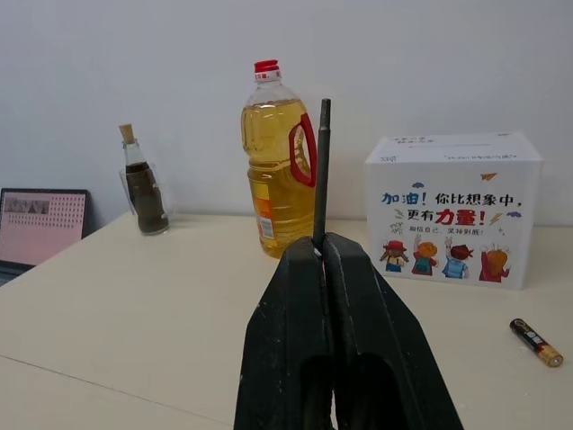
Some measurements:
Report the depth difference of pixel x=58, y=363 with respect to pixel x=62, y=416. Measure in cm. -> 6.2 cm.
Pixel x=322, y=183 nearer to the lens than pixel x=268, y=220? -> Yes.
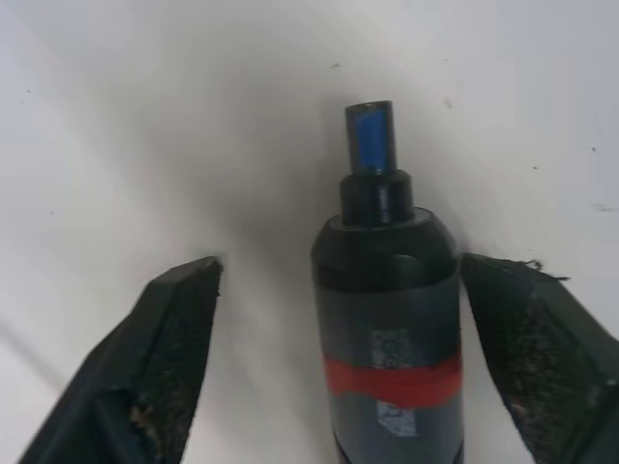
Pixel x=35, y=362 nearer to the lens than pixel x=535, y=258? -> No.
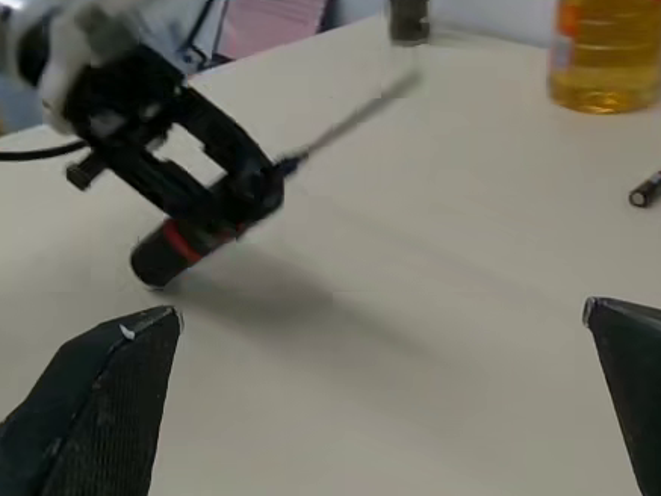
Pixel x=155, y=189 nearer to the lens than pixel x=89, y=386? -> No.
